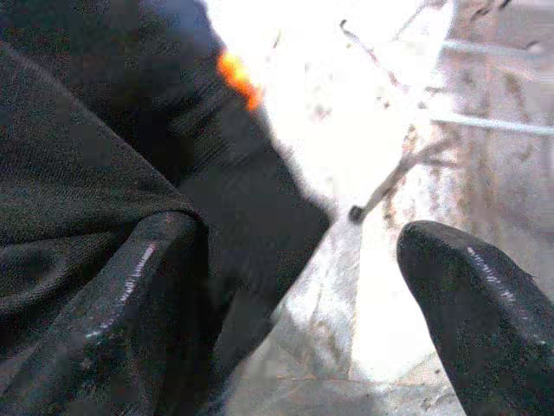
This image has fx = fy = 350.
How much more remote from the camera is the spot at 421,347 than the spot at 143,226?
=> 23.3 in
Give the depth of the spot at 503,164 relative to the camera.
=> 33.4 in
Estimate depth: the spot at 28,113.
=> 3.2 in
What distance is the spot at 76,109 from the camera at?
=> 3.4 in
